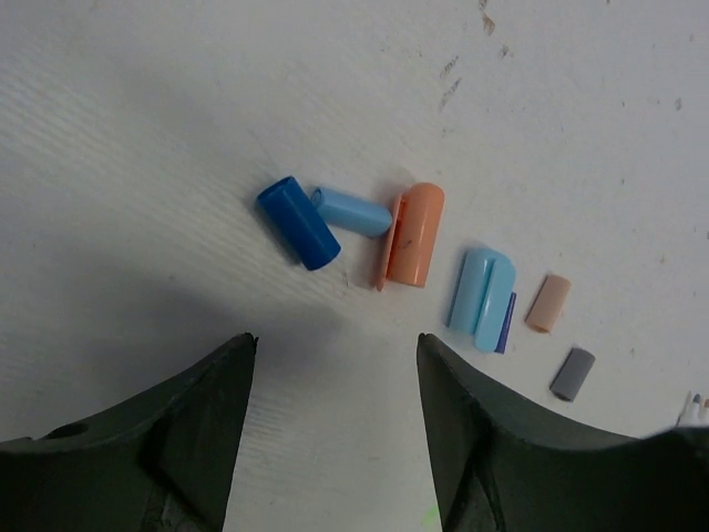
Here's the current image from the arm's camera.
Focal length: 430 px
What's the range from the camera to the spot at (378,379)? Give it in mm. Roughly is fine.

182 mm

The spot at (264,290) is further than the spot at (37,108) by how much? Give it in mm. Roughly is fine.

37 mm

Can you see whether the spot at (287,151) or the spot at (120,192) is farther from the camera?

the spot at (287,151)

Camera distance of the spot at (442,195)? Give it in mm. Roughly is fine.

165 mm

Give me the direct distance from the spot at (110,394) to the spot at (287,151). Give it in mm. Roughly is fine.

97 mm

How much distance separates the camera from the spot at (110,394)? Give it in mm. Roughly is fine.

131 mm

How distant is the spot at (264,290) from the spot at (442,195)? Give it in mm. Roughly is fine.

76 mm

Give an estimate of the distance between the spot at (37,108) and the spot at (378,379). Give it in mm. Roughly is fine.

147 mm

